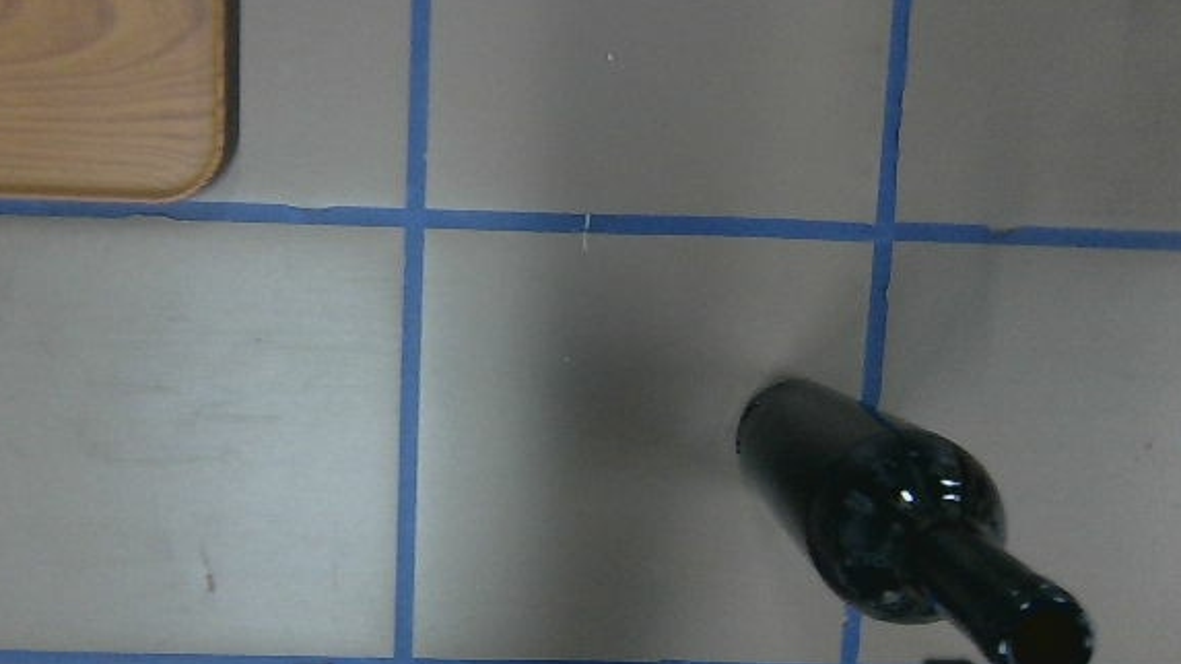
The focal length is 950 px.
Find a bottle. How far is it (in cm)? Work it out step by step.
Pixel: (897, 514)
Endpoints: (880, 618), (956, 447)
Apparent size = √((956 - 880)² + (618 - 447)²) = 187 px
Physical size ≈ 6.7 cm
Depth = focal length × physical size / apparent size = 950 × 6.7 / 187 = 34.0 cm
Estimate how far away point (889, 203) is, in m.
0.49
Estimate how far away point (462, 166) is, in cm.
48.2
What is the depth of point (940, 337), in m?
0.50
